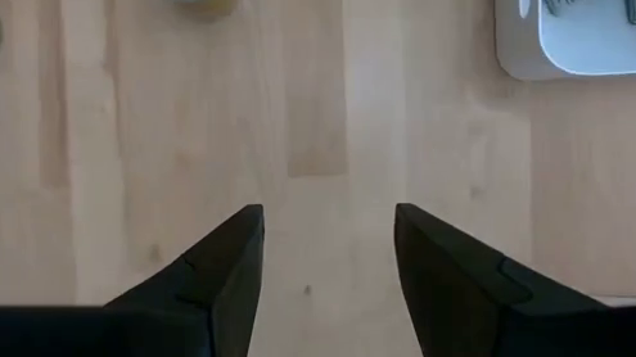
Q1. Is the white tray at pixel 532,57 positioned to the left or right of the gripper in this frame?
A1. right

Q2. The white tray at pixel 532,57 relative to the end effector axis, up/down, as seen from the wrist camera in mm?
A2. up 19

